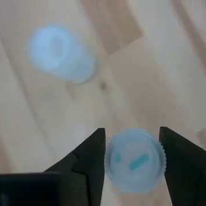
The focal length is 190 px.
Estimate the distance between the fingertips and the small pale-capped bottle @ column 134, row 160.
From the end effector fingertips to the small pale-capped bottle @ column 134, row 160 it is 0.8 in.
